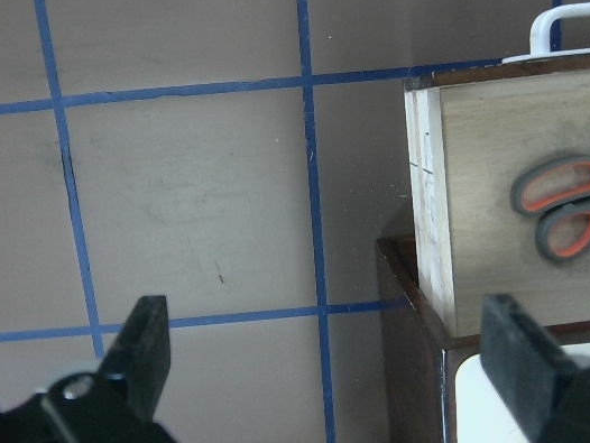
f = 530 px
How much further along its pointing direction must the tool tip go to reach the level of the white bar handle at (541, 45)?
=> about 21.2 cm
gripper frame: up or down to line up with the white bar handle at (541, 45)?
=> up
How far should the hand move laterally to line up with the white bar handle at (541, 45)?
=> right 15.2 cm
